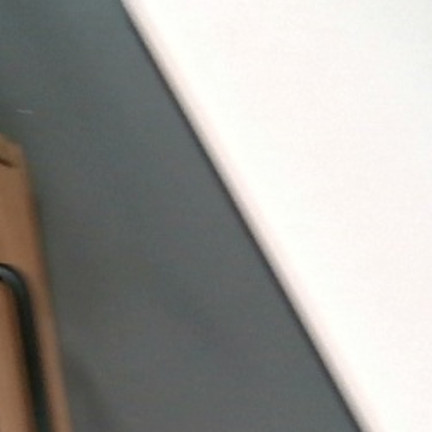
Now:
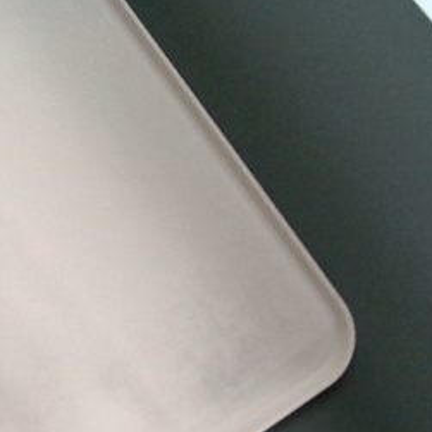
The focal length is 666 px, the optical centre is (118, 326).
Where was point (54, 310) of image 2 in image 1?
out of view
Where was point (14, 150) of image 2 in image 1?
out of view
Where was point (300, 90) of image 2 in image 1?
out of view
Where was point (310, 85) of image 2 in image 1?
out of view
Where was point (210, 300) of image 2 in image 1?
out of view
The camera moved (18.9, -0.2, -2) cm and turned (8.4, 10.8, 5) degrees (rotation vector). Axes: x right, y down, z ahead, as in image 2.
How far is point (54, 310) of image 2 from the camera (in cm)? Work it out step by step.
Match in image 1: out of view, so can't triangulate
Estimated depth ≈ 40.4 cm
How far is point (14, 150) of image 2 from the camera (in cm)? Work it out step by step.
Match in image 1: out of view, so can't triangulate
Estimated depth ≈ 41.2 cm
